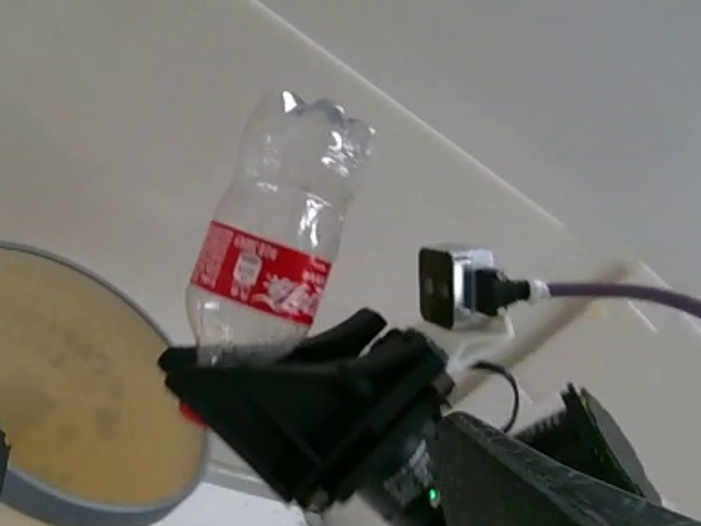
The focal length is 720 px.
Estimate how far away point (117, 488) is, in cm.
60.6
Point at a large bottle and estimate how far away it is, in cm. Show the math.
Location: (274, 229)
Edge pixels: (233, 351), (321, 101)
Span in pixels = sqrt((321 - 233)^2 + (351 - 101)^2) = 265 px
Actual span ≈ 12.5 cm
Depth = focal length * actual span / span in pixels = 720 * 12.5 / 265 = 34.0 cm
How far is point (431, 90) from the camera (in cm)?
68.3
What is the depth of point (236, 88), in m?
0.609
